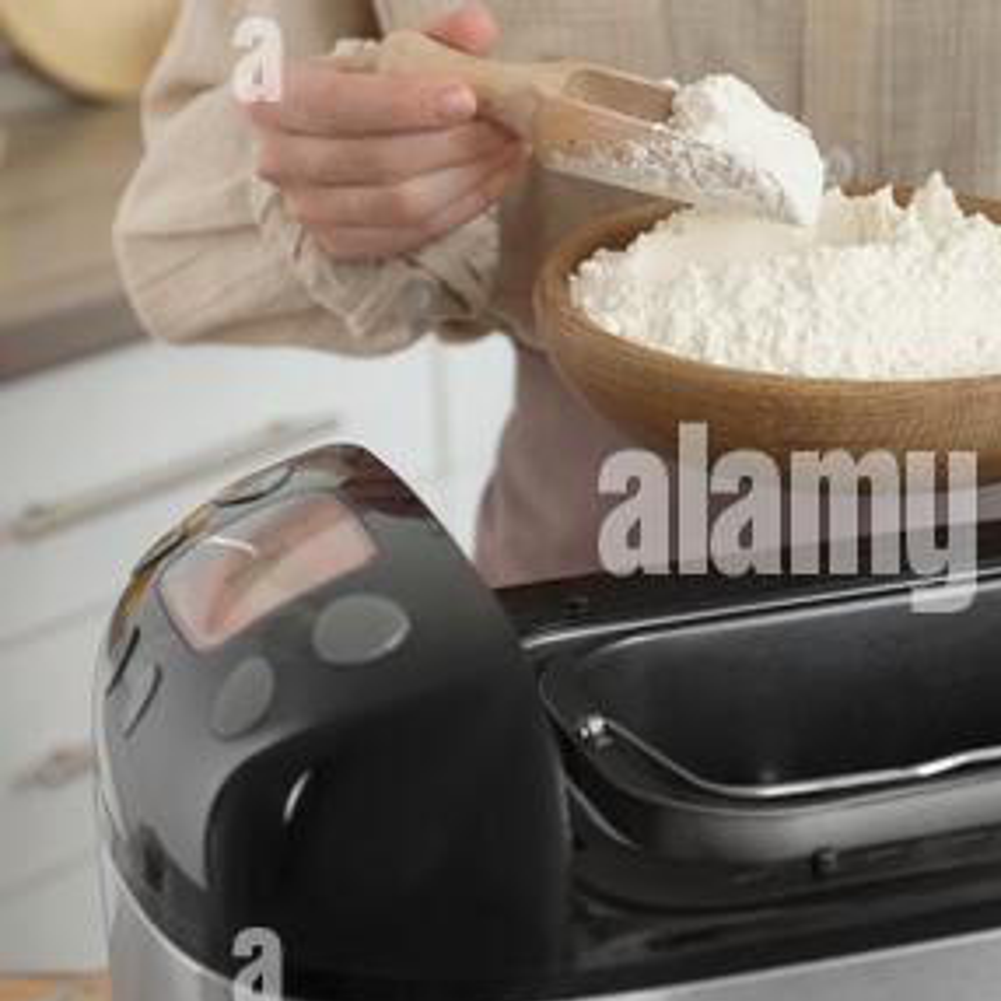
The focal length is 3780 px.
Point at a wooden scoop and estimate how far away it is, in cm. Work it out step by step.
Location: (593, 124)
Edges: (386, 40), (789, 208)
Apparent span = √((789 - 386)² + (208 - 40)²) = 437 px
Real span ≈ 12.9 cm
Depth = focal length · real span / apparent span = 3780 · 12.9 / 437 = 111.6 cm
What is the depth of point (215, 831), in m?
0.89
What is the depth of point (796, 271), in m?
1.11
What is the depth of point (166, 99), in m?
1.43
